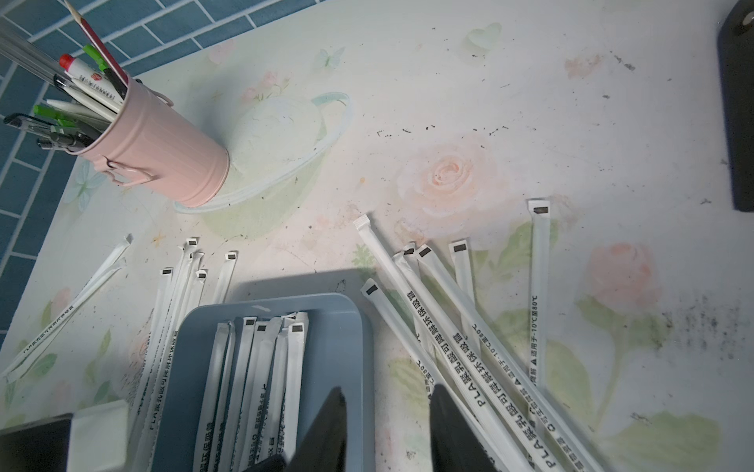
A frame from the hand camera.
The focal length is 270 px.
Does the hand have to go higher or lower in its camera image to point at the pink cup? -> up
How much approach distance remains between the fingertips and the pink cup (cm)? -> 23.0 cm
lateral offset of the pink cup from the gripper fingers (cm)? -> 24.8 cm left
